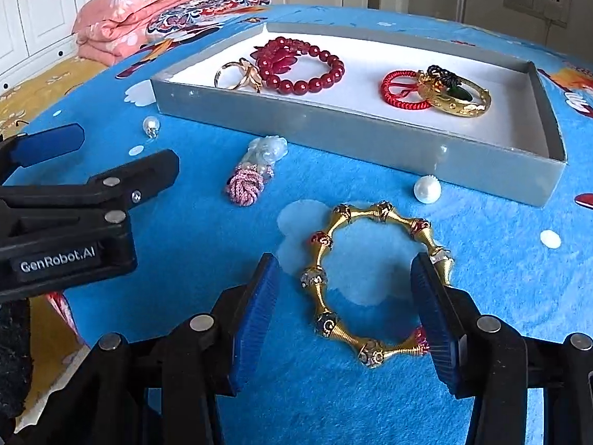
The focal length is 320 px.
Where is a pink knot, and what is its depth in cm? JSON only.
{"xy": [244, 185], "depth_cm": 15.5}
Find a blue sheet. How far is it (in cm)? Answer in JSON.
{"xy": [375, 441], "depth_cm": 7.9}
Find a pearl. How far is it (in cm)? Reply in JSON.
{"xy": [427, 188], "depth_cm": 15.5}
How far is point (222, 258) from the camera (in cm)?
13.5
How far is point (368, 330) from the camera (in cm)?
11.1
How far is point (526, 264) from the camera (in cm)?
13.0
